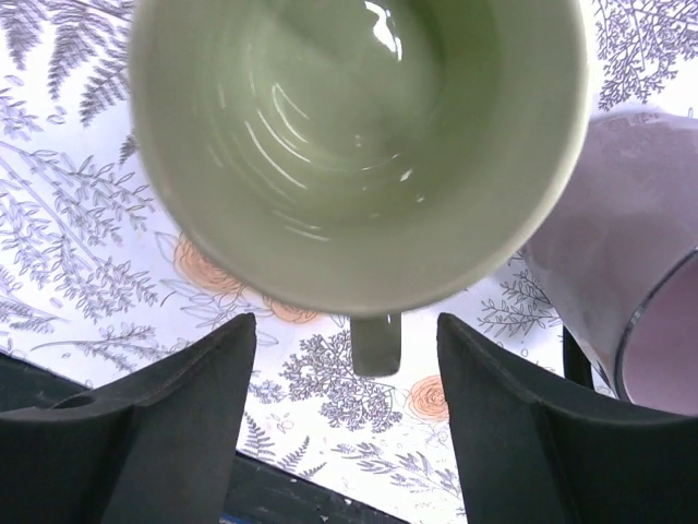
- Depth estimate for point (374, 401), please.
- It's 24.7 centimeters away.
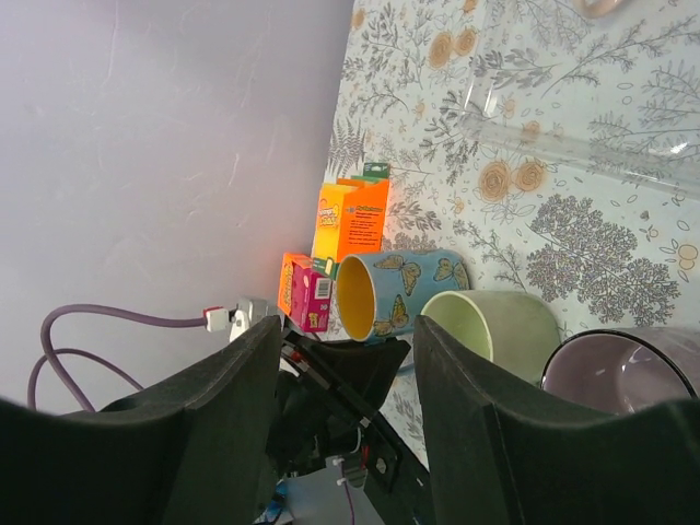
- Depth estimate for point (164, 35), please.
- It's 60.9 centimeters away.
